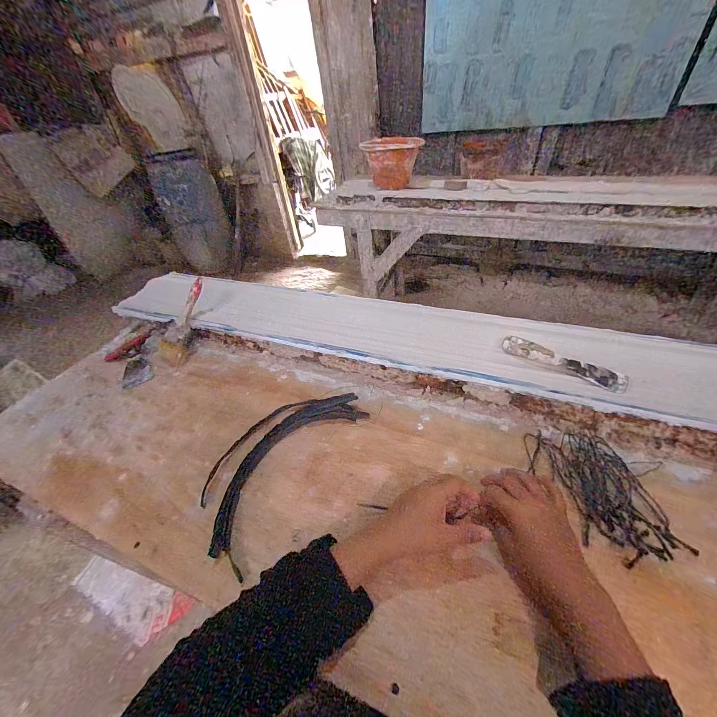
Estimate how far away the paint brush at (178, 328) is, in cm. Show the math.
Opposite edges: (196, 277), (167, 364)
True size across the line of sight ≈ 21.0 cm
Size in the image = √((196 - 167)² + (364 - 277)²) = 92 px
Focal length ≈ 300 px
Distance from the camera = focal length · true size / size in the image = 300 · 21.0 / 92 = 68.5 cm
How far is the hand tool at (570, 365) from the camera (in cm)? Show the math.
Opposite edges: (501, 342), (626, 388)
True size across the line of sight ≈ 21.3 cm
Size in the image = √((626 - 501)² + (388 - 342)²) = 133 px
Distance from the camera = focal length · true size / size in the image = 300 · 21.3 / 133 = 48.0 cm
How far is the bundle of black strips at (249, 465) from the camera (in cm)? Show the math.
Opposite edges: (340, 394), (215, 559)
True size across the line of sight ≈ 32.9 cm
Size in the image = √((340 - 215)² + (559 - 394)²) = 207 px
Distance from the camera = focal length · true size / size in the image = 300 · 32.9 / 207 = 47.7 cm
